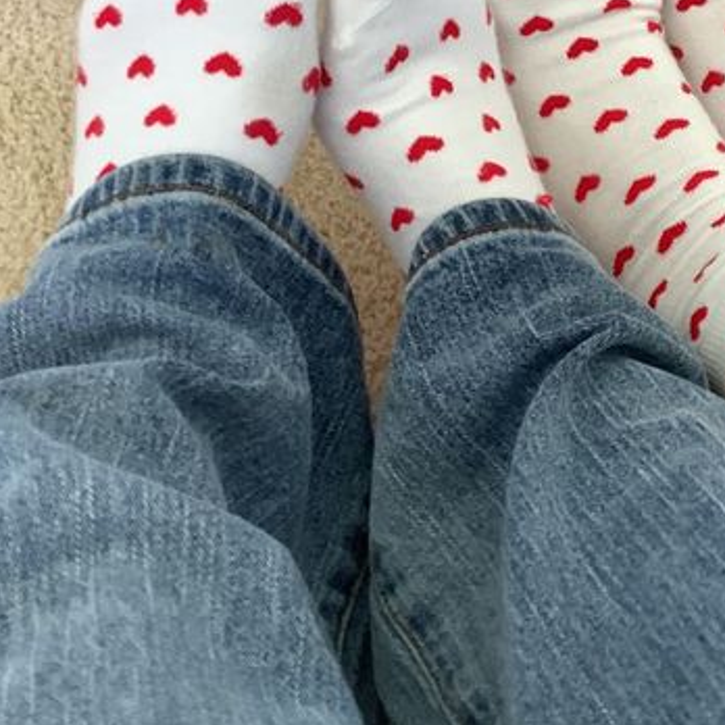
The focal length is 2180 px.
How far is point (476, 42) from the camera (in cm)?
97.7
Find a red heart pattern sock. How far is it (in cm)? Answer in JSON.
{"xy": [634, 117], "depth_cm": 100.3}
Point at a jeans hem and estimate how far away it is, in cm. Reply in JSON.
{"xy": [215, 188], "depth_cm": 82.0}
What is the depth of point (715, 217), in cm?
93.4
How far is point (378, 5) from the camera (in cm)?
94.1
